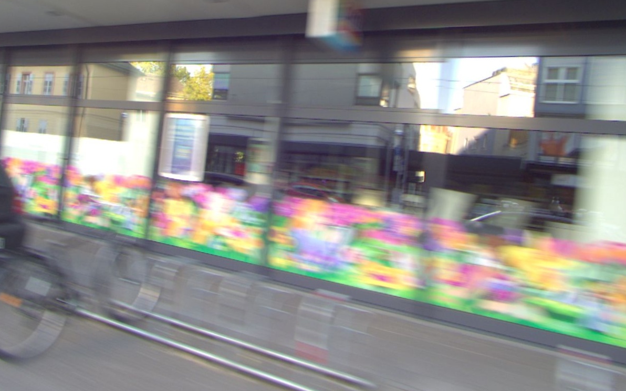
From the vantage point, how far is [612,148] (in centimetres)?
539

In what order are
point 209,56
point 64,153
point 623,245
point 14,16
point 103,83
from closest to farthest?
point 623,245 < point 209,56 < point 14,16 < point 64,153 < point 103,83

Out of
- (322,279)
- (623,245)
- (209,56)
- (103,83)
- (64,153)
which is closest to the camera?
(623,245)

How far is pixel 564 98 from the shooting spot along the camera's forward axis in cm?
767

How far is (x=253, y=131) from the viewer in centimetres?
1914

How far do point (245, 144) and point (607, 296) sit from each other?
1476 centimetres

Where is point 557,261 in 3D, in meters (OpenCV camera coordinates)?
(2.46, 0.64, 5.51)

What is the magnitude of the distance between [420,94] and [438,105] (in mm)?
1407

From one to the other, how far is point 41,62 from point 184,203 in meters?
4.23

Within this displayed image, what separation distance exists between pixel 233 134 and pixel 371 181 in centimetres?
920

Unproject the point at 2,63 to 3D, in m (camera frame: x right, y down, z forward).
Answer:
(-6.02, -2.47, 9.50)

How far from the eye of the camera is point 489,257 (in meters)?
5.75

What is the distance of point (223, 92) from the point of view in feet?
34.0

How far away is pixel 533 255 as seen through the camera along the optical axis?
5.61 m

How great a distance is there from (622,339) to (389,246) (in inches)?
92.8

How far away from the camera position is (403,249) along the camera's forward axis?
6.15m

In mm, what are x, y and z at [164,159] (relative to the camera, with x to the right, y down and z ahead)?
(-2361, -551, 8011)

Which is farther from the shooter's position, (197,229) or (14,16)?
(14,16)

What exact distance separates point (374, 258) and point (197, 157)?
3.01 m

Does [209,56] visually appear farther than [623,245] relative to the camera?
Yes

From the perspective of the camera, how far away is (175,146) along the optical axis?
772 centimetres

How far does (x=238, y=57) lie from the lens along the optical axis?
721 centimetres

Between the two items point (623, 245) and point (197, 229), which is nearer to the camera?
point (623, 245)
